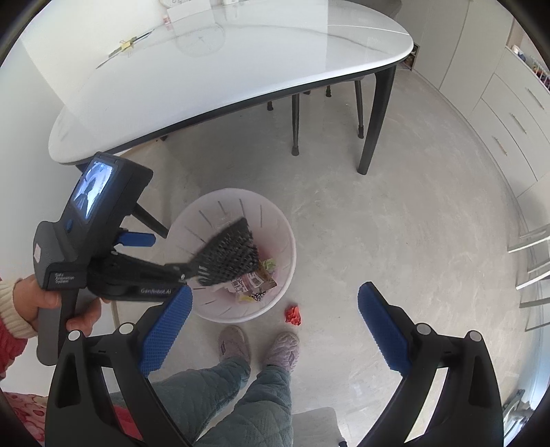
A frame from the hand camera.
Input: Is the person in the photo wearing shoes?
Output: Yes, they are.
Input: What distance separates the spot at 152,340 from the camera (cm)? Roughly is fine. Write numbers in words.
Output: Six centimetres.
Input: Tell me if the spot at 152,346 is beyond 4 centimetres from the camera.
Output: Yes.
Input: How do the spot at 230,350 and the spot at 158,325 compare, which is closer to the camera?
Output: The spot at 158,325.
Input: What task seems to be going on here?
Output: Someone seems to be using a hand-held gripper to put litter into a bin.
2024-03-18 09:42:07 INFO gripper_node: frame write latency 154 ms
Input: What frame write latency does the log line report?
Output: The log line reports a frame write latency of 154 ms.
Input: Say whether the red scrap at 293,315 is located less than 200 centimetres from the camera that shot this.
Output: Yes.
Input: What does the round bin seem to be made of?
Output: Plastic, by the look of it
